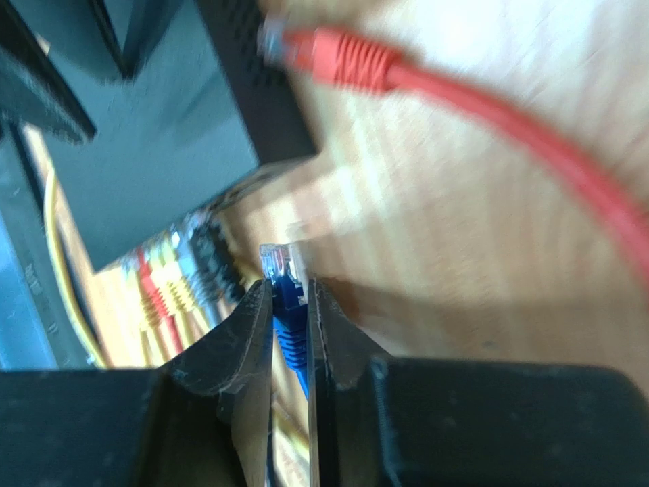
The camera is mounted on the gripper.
### pixel (441, 150) or pixel (378, 421) nearer to camera
The nearer one is pixel (378, 421).

### How much distance lies between pixel (441, 150) and pixel (317, 201), point to point? Give it in inches. Round it.
About 2 in apart.

### Quick one: depth of pixel (317, 201)? Give it in inches. Round it.
The depth is 6 in.

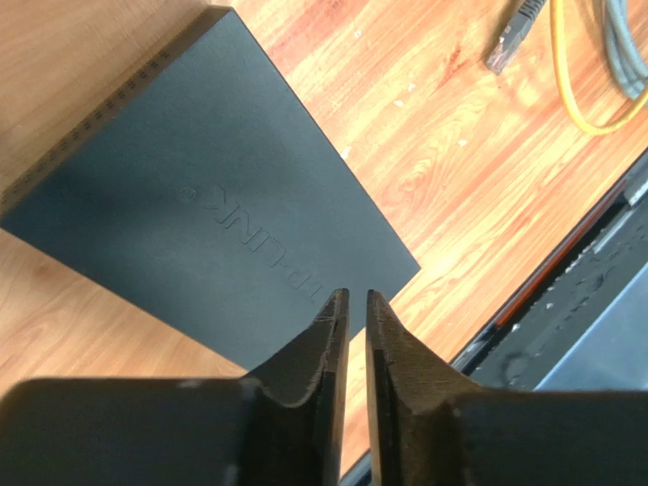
### pixel (574, 320) or pixel (237, 342) nearer to camera
The nearer one is pixel (237, 342).

### How much distance lies between pixel (237, 342) and pixel (291, 304), point to point? Give it in inches. Round it.
About 1 in apart.

### Quick one: depth of pixel (217, 345)? Give it in inches. Round it.
The depth is 8 in.

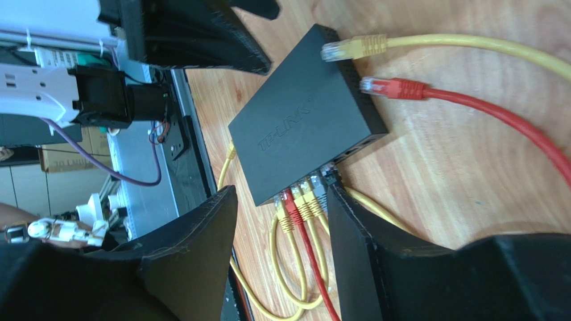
### pixel (17, 70) or pixel (84, 166) nearer to camera
The nearer one is pixel (17, 70).

### How much distance lies between pixel (17, 70) and pixel (364, 195), point to point? Give it in inches. Round it.
About 17 in apart.

### Quick one: depth of pixel (364, 195)? Give it in inches. Round it.
The depth is 9 in.

